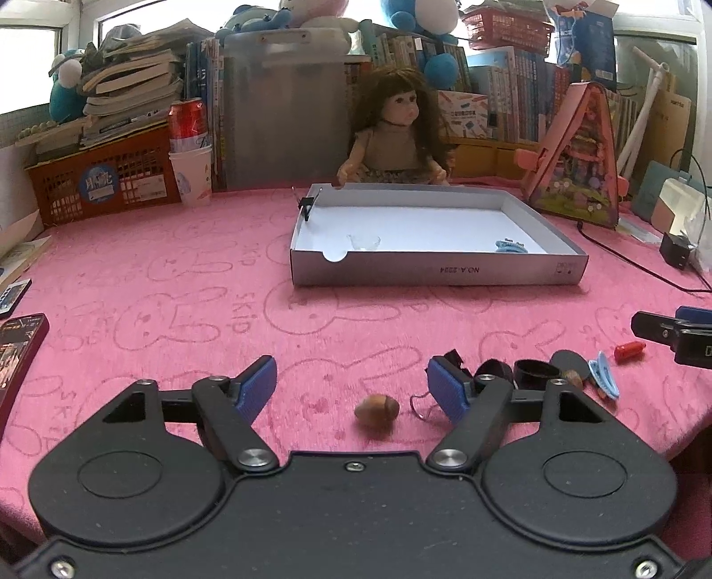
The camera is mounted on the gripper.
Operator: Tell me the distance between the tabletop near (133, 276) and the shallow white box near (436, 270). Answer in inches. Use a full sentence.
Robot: In the real scene, the tabletop near (133, 276) and the shallow white box near (436, 270) are separated by 12.4 inches, point to point.
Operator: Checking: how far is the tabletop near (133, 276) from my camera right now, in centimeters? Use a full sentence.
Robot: From where the picture was taken, the tabletop near (133, 276) is about 30.7 centimeters away.
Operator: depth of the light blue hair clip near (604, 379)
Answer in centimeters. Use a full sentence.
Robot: The distance from the camera to the light blue hair clip near (604, 379) is 17.6 centimeters.
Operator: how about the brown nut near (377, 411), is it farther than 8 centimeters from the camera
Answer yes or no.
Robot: Yes.
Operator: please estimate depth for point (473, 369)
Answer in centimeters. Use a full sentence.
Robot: The range from the camera to point (473, 369) is 21.0 centimeters.
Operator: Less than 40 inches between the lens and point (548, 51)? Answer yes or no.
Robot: Yes.
